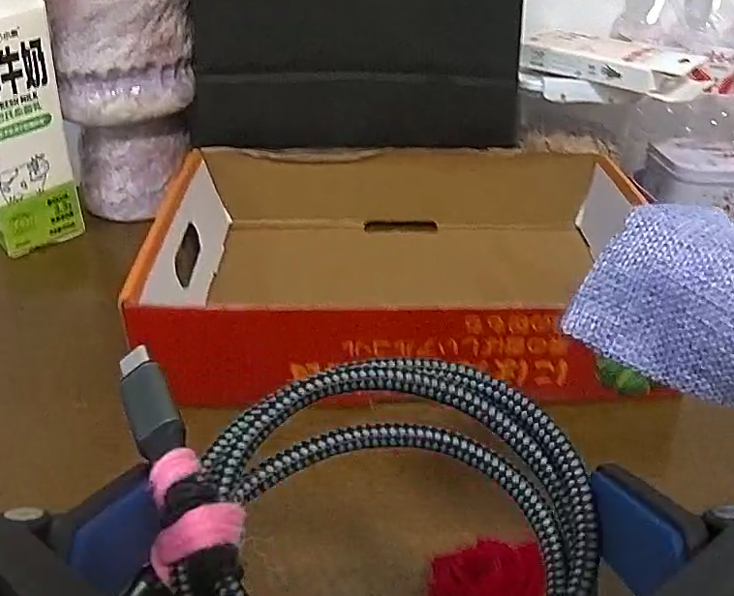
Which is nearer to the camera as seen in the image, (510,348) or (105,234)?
(510,348)

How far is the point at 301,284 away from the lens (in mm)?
517

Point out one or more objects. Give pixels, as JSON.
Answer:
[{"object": "coiled braided cable", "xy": [411, 416]}, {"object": "orange box", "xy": [383, 346]}]

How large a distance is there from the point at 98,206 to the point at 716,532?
0.591m

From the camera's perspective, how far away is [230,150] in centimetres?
55.7

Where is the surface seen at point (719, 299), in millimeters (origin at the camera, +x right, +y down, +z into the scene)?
(86, 0, 162)

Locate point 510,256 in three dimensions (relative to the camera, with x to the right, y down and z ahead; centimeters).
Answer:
(11.2, -3.2, 55.8)

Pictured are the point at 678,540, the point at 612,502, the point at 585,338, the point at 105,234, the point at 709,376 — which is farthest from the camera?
the point at 105,234

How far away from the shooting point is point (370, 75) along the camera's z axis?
54.8 centimetres

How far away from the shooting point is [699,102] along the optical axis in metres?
0.625

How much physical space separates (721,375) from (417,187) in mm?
433

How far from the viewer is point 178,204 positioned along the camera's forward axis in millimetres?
478

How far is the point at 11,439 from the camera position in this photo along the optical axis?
0.378m

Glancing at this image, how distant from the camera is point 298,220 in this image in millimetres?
590

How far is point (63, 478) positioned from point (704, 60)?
57.8cm

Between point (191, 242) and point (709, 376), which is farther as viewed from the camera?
point (191, 242)

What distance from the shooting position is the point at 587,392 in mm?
405

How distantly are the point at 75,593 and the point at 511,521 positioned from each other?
293 mm
